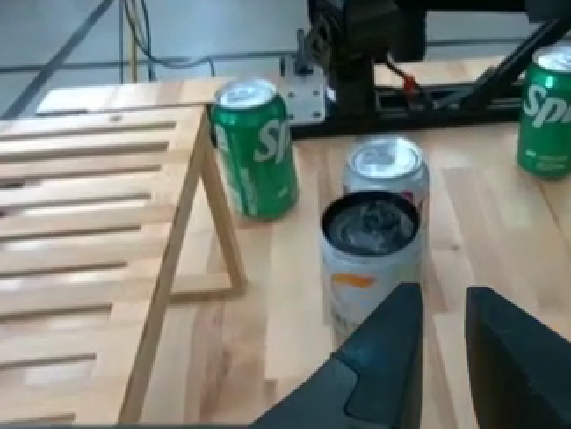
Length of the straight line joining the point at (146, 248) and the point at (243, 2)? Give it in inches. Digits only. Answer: 132.0
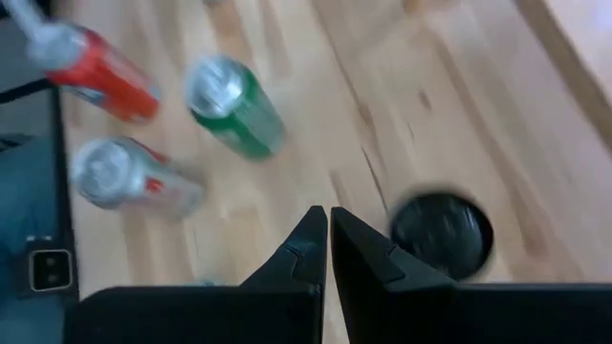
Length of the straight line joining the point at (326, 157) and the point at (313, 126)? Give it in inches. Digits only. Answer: 1.6
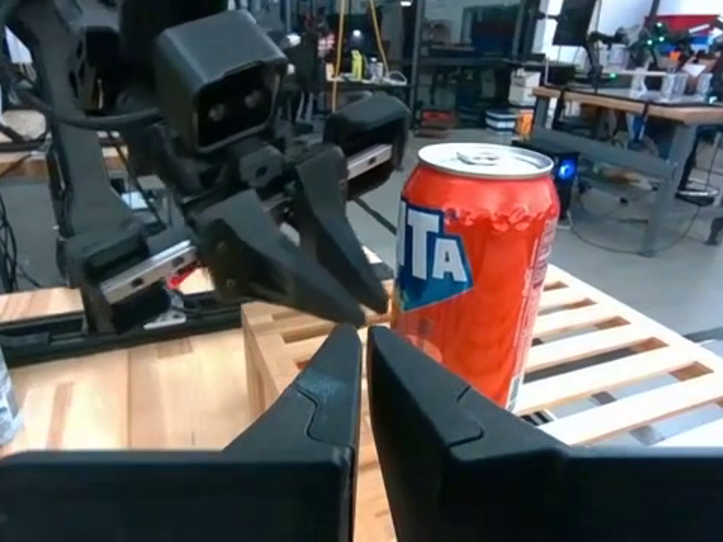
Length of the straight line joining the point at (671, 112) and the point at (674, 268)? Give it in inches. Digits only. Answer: 33.8
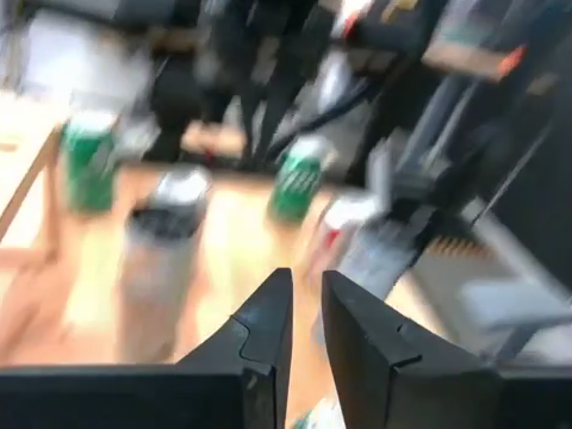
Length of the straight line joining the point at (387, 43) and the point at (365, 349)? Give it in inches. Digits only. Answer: 9.1
